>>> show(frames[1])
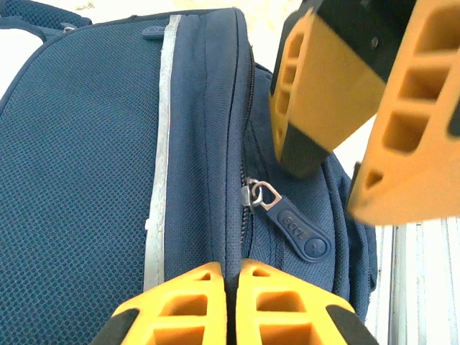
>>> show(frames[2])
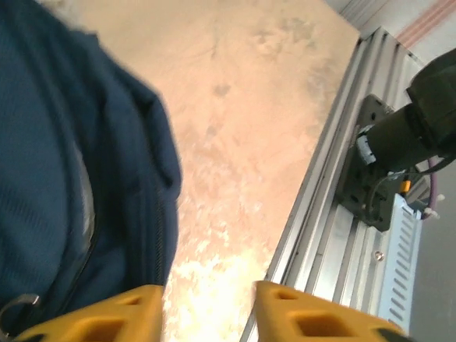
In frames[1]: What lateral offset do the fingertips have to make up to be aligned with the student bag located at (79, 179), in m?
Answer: left 0.070
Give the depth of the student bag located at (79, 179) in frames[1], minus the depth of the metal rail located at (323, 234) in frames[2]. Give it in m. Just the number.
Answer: -0.171
